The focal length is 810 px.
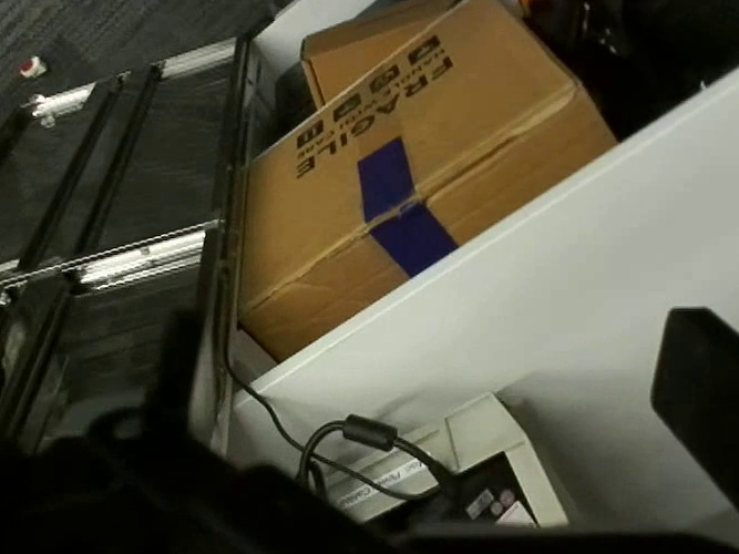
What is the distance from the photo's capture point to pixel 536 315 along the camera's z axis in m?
0.637

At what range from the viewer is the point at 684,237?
2.008ft

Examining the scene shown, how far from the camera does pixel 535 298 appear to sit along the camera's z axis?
62.9 cm

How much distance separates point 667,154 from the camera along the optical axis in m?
0.576

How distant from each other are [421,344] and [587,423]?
0.544ft

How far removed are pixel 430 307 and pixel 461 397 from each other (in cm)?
9.1

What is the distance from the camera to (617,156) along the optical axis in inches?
22.75

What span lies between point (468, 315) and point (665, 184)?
0.545 feet

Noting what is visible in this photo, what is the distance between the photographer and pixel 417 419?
678 mm

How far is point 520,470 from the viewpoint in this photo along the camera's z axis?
0.576 meters

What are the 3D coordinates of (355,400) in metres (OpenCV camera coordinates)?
(-0.013, 0.102, 0.667)

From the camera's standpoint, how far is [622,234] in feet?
1.991

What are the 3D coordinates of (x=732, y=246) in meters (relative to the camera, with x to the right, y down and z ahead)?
(0.264, -0.022, 0.619)

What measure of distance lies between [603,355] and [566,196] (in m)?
0.147

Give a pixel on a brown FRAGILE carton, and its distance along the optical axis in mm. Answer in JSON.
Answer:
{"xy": [468, 164], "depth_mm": 708}
